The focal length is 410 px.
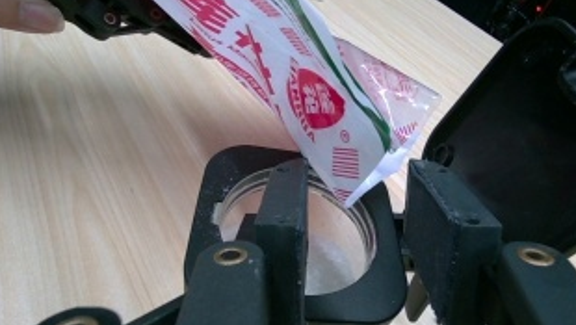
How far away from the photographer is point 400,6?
1.785 ft

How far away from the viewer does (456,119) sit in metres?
0.15

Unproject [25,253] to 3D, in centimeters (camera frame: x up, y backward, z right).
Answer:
(-4.5, -20.7, -12.8)

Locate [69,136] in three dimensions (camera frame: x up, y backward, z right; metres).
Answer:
(0.016, -0.266, -0.137)

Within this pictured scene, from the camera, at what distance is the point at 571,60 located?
0.345 feet

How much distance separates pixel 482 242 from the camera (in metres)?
0.07

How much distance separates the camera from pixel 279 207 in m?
0.08

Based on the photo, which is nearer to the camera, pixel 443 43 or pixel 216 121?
pixel 216 121

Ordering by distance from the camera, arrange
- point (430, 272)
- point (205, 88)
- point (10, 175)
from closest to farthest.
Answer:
point (430, 272)
point (10, 175)
point (205, 88)

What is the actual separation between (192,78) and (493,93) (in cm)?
25.1

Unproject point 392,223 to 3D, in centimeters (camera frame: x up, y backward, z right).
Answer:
(-2.4, -15.4, 4.1)

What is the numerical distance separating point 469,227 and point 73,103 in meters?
0.29

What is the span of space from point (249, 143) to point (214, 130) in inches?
1.06

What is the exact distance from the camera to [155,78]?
0.33m

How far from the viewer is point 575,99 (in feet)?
0.33

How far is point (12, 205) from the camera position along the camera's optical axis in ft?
0.74

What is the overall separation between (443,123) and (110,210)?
0.18 metres

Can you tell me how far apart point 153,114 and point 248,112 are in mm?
68

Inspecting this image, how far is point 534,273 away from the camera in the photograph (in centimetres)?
6.1

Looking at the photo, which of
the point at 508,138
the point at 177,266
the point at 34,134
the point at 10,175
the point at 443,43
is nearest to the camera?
the point at 508,138

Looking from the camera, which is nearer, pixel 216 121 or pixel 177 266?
pixel 177 266

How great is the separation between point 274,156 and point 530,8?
201.7cm

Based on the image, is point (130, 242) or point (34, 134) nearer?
point (130, 242)
